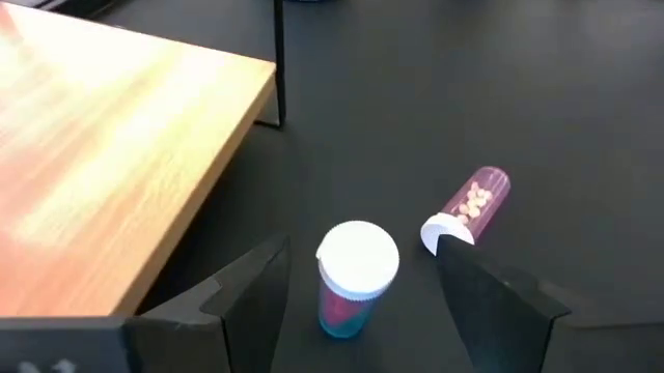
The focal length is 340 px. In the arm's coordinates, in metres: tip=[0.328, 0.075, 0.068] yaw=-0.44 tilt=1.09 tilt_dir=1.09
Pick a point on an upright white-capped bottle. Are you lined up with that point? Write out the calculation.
Upright white-capped bottle: pixel (356, 275)
Where the gripper would land if lowered vertically: (366, 248)
Gap right in the image ≈ -0.003 m
Gap up in the image ≈ -0.009 m
Image right, in the arm's axes = (cos(yaw), sin(yaw)) = (cos(-0.44), sin(-0.44)) = (0.905, -0.426)
Image up, in the arm's axes = (-sin(yaw), cos(yaw)) = (0.426, 0.905)
Move = gap right * image right + gap up * image up = -0.003 * (0.905, -0.426) + (-0.009) * (0.426, 0.905) = (-0.007, -0.007) m
Target = tip + move = (0.328, 0.075) + (-0.007, -0.007) = (0.321, 0.068) m
Length of the move = sqrt((-0.007)^2 + (-0.007)^2) = 0.010 m
Lined up (within 0.02 m)? 0.010 < 0.02, so yes
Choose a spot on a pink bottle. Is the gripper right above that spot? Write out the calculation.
Pink bottle: pixel (469, 207)
Where the gripper would land if lowered vertically: (366, 248)
Gap right in the image ≈ 0.066 m
Gap up in the image ≈ 0.055 m
Image right, in the arm's axes = (cos(yaw), sin(yaw)) = (cos(-0.44), sin(-0.44)) = (0.905, -0.426)
Image up, in the arm's axes = (-sin(yaw), cos(yaw)) = (0.426, 0.905)
Move = gap right * image right + gap up * image up = 0.066 * (0.905, -0.426) + 0.055 * (0.426, 0.905) = (0.083, 0.022) m
Target = tip + move = (0.328, 0.075) + (0.083, 0.022) = (0.411, 0.097) m
Length of the move = sqrt(0.083^2 + 0.022^2) = 0.086 m
Lined up (within 0.02 m)? 0.086 >= 0.02, so no
